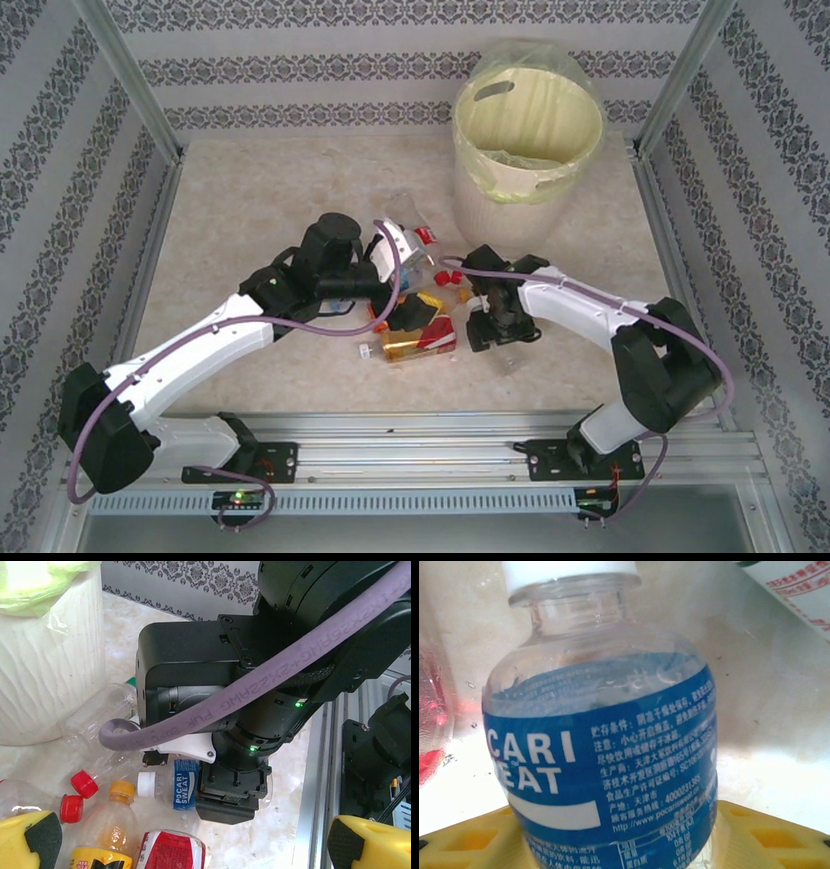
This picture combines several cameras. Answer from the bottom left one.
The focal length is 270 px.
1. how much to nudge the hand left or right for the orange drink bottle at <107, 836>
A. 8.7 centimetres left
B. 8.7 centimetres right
A
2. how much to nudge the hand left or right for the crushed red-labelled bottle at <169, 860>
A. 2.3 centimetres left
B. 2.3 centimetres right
A
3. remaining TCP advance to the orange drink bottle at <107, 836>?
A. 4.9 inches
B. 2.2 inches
A
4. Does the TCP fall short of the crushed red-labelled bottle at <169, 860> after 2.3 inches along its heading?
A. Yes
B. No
A
